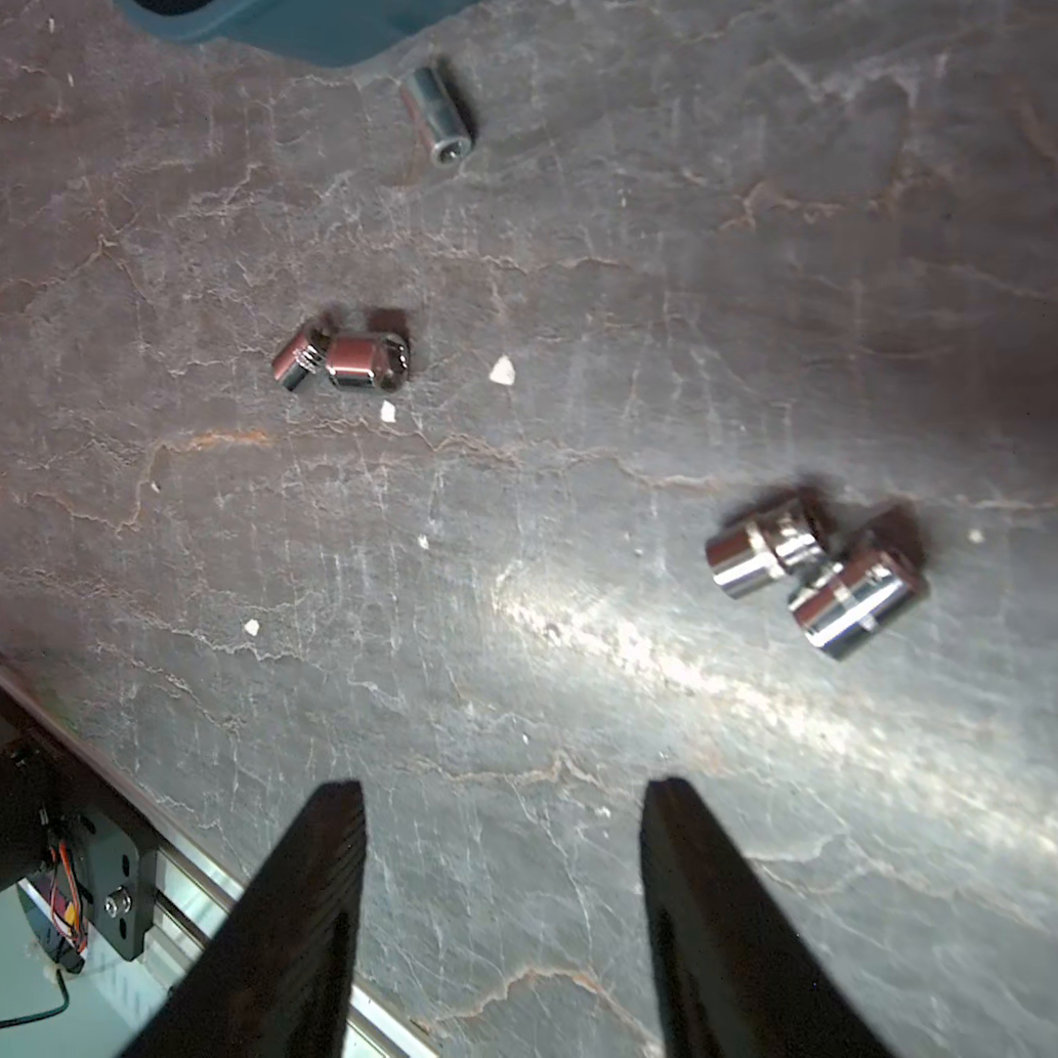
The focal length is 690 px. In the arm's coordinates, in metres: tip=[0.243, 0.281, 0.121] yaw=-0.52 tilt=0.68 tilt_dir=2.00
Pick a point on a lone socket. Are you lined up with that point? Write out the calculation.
Lone socket: at (440, 113)
Where the gripper would land if lowered straight down: (720, 601)
Gap right in the image ~ -0.081 m
Gap up in the image ~ 0.128 m
Image right, in the arm's axes = (cos(yaw), sin(yaw)) = (cos(-0.52), sin(-0.52)) = (0.868, -0.497)
Image up, in the arm's axes = (-sin(yaw), cos(yaw)) = (0.497, 0.868)
Move = gap right * image right + gap up * image up = -0.081 * (0.868, -0.497) + 0.128 * (0.497, 0.868) = (-0.007, 0.151) m
New position = tip + move = (0.243, 0.281) + (-0.007, 0.151) = (0.236, 0.432) m
Length of the move = sqrt((-0.007)**2 + 0.151**2) = 0.151 m
Lined up (within 0.02 m)? 0.151 >= 0.02, so no
